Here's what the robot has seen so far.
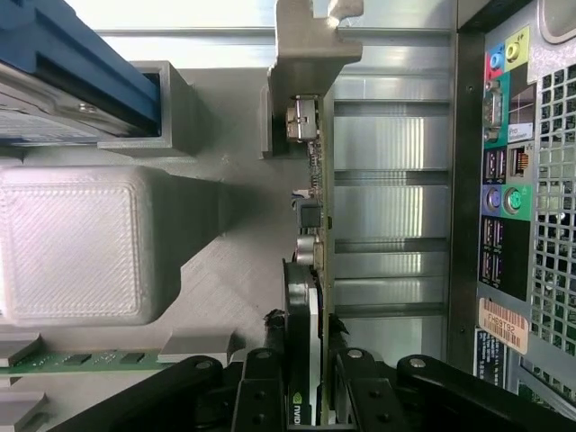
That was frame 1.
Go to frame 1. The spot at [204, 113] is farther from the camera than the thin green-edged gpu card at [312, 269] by 5.5 cm.
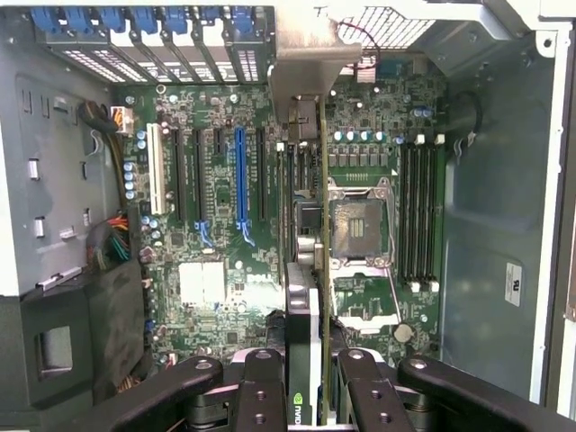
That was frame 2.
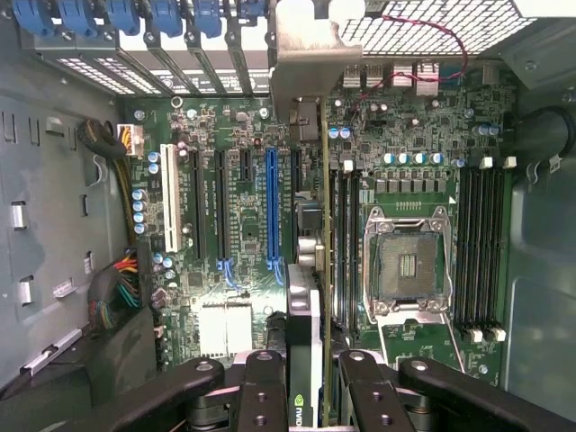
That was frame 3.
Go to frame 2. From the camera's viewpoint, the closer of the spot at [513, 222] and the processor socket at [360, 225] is the spot at [513, 222].
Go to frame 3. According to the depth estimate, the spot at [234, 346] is 30.3 cm from the camera.
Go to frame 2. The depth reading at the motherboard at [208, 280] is 35.7 cm.
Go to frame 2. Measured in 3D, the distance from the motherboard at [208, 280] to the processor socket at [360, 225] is 16.4 cm.
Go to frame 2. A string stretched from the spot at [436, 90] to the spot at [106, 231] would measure 33.5 cm.
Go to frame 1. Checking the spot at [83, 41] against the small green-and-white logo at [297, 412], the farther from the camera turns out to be the small green-and-white logo at [297, 412].
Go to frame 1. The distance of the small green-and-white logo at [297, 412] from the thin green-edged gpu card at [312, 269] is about 5.2 cm.
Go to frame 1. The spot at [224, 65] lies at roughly 19.8 cm from the camera.
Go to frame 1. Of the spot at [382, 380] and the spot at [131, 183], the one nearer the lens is the spot at [131, 183].
